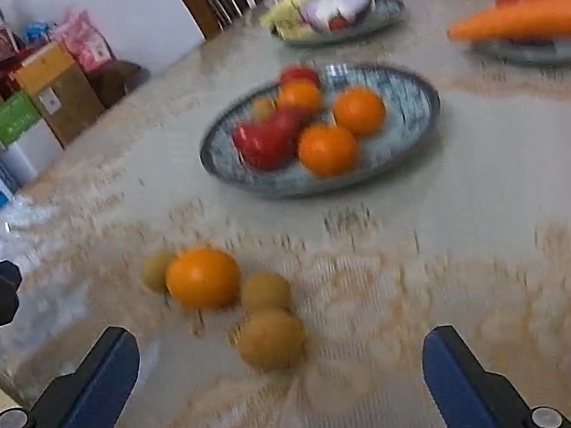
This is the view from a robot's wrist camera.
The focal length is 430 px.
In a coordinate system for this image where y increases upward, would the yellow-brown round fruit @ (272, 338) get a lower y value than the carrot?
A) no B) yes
B
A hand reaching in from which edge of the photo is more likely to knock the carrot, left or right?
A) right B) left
A
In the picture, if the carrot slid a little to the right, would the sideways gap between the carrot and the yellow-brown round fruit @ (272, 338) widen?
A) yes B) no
A
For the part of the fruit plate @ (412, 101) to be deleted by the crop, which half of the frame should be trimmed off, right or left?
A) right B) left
A
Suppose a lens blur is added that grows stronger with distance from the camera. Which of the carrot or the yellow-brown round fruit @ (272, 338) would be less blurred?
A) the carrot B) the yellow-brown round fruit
B
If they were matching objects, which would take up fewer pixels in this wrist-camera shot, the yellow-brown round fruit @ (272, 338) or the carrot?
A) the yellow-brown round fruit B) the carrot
B
